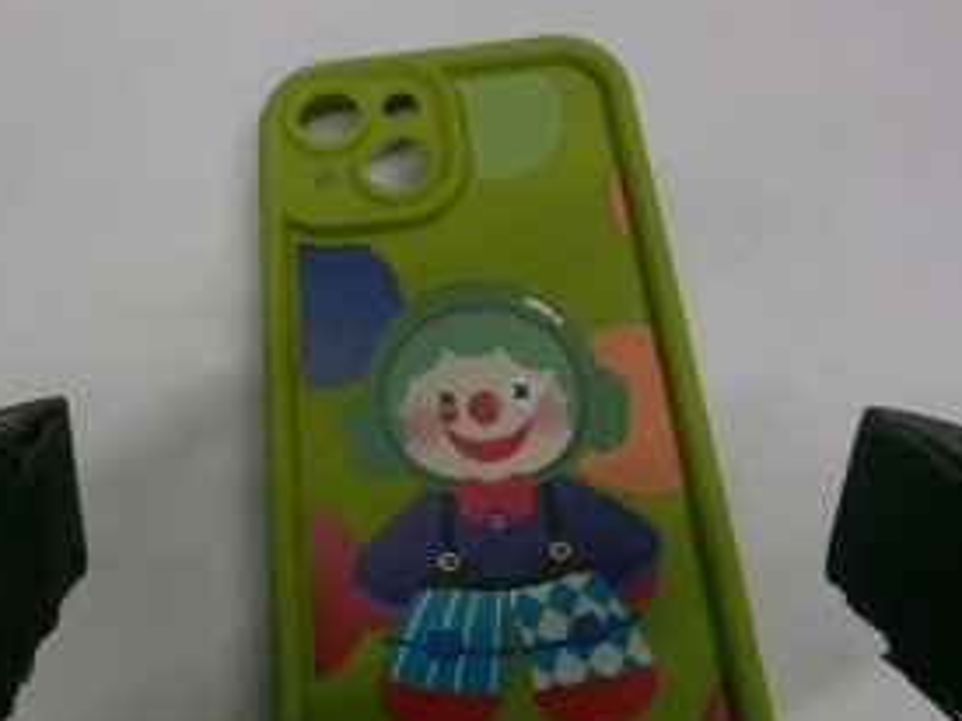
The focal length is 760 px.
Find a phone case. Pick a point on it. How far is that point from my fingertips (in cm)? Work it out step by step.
Where the fingertips would meet: at (449, 453), depth ≈ 11.4 cm
Phone case: at (515, 663), depth ≈ 11.8 cm
Ahead = object depth − fingertip depth = 11.8 − 11.4 = 0.4 cm
Right of the fingertips ≈ 1.1 cm
Down from the fingertips ≈ 3.3 cm
Total distance = √(ahead² + right² + down²) = √(0.4² + 1.1² + 3.3²) = 3.5 cm
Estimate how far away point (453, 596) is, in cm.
12.2
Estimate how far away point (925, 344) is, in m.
0.139
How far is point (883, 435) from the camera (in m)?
0.078
